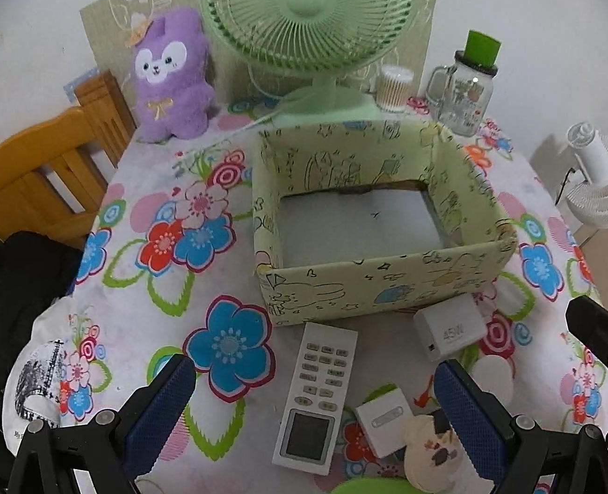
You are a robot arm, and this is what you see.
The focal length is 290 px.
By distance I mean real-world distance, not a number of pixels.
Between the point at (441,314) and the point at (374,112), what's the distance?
33.6 cm
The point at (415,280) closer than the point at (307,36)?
Yes
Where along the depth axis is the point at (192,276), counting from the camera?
27.7 cm
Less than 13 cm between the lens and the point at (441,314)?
No
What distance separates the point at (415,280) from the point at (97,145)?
63.4 cm
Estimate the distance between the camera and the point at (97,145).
46.7 cm
